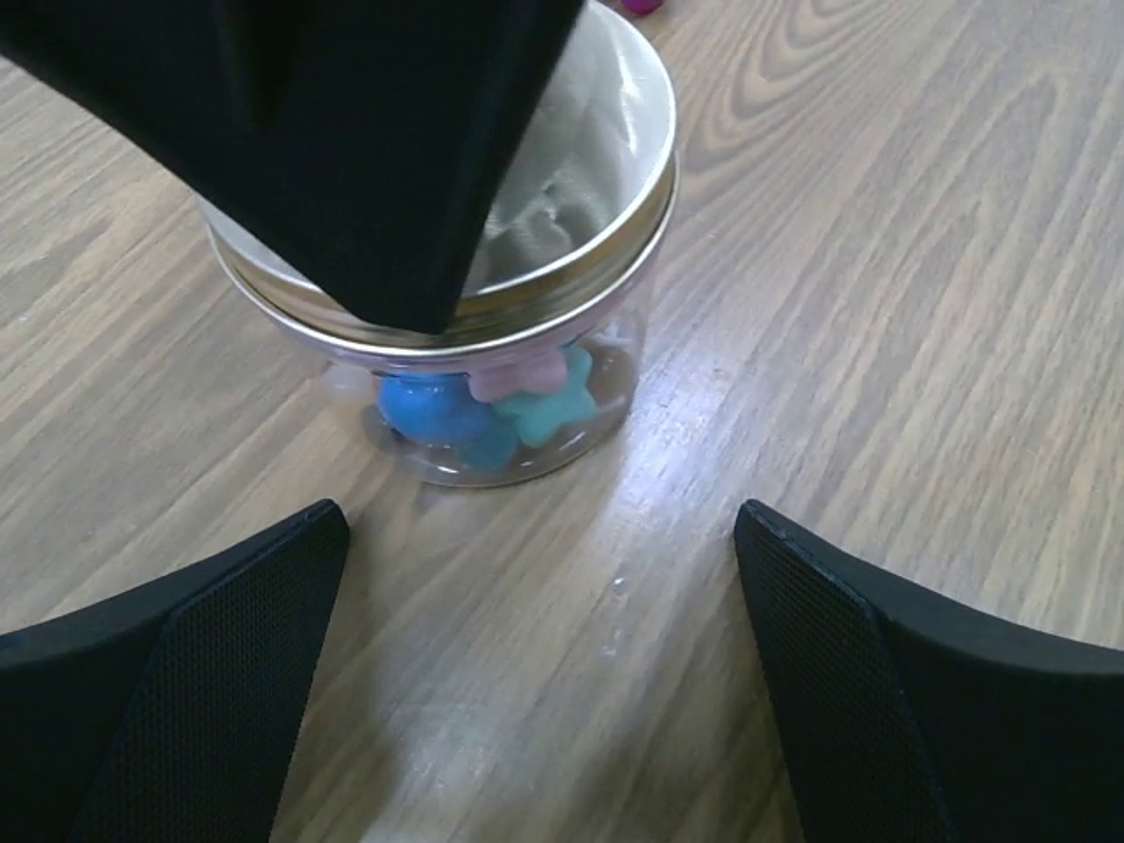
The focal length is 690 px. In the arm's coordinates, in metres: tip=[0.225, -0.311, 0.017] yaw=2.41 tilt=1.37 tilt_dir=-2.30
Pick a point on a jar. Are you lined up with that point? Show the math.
Jar: pixel (501, 399)
Spot straight below the gripper: (537, 516)
Error right in the image ≈ -0.006 m
Error up in the image ≈ 0.014 m
Image right, in the arm's axes = (cos(yaw), sin(yaw)) = (cos(2.41), sin(2.41)) = (-0.744, 0.668)
Image up, in the arm's axes = (-sin(yaw), cos(yaw)) = (-0.668, -0.744)
Move = error right × image right + error up × image up = -0.006 × (-0.744, 0.668) + 0.014 × (-0.668, -0.744) = (-0.005, -0.014) m
New position = tip + move = (0.225, -0.311) + (-0.005, -0.014) = (0.220, -0.325) m
Distance to move = √((-0.005)² + (-0.014)²) = 0.015 m
Lined up (within 0.02 m)? 0.015 < 0.02, so yes
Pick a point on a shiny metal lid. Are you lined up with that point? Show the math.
Shiny metal lid: pixel (583, 201)
Spot straight below the gripper: (537, 516)
Error right in the image ≈ 0.010 m
Error up in the image ≈ 0.026 m
Image right, in the arm's axes = (cos(yaw), sin(yaw)) = (cos(2.41), sin(2.41)) = (-0.744, 0.668)
Image up, in the arm's axes = (-sin(yaw), cos(yaw)) = (-0.668, -0.744)
Move = error right × image right + error up × image up = 0.010 × (-0.744, 0.668) + 0.026 × (-0.668, -0.744) = (-0.025, -0.013) m
New position = tip + move = (0.225, -0.311) + (-0.025, -0.013) = (0.200, -0.324) m
Distance to move = √((-0.025)² + (-0.013)²) = 0.028 m
Lined up (within 0.02 m)? 0.028 ≥ 0.02, so no
